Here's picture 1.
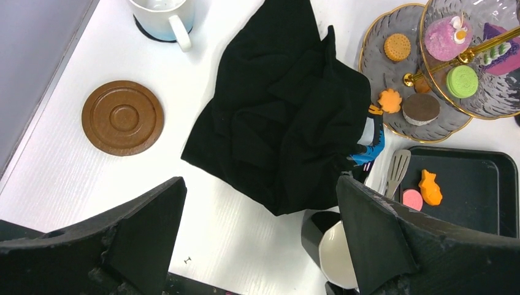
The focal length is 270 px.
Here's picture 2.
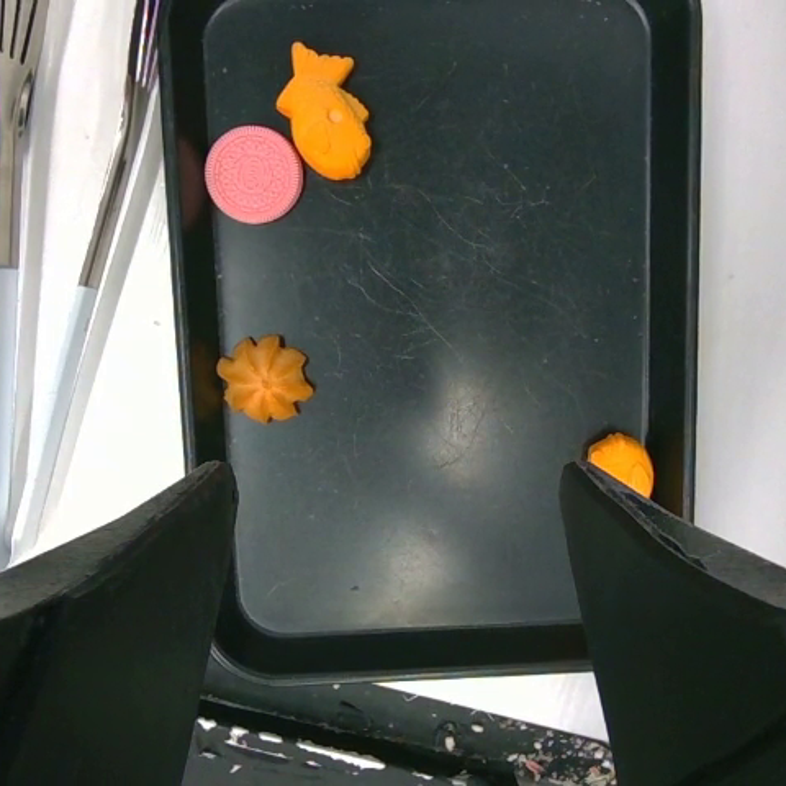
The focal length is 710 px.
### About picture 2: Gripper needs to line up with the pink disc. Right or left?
left

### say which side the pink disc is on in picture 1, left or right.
right

